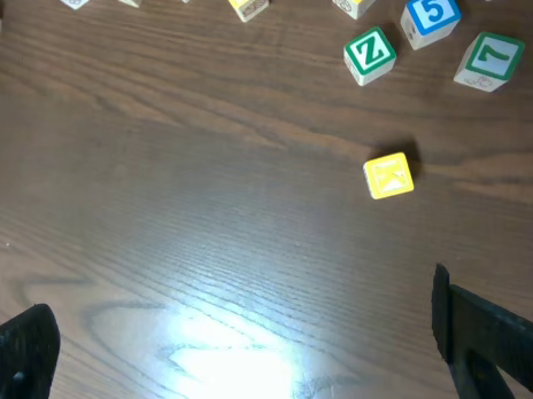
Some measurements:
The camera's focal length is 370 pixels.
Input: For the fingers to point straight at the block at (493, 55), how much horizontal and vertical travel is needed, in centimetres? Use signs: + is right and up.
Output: [18.4, 5.0]
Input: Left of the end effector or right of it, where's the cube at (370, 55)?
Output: right
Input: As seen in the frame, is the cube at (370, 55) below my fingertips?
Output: no
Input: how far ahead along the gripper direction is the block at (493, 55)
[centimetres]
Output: 21.1
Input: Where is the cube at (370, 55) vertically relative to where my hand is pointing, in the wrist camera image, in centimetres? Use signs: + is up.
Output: 4.7
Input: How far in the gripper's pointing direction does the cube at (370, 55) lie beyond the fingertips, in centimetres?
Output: 23.6
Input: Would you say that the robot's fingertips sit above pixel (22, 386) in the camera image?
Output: yes
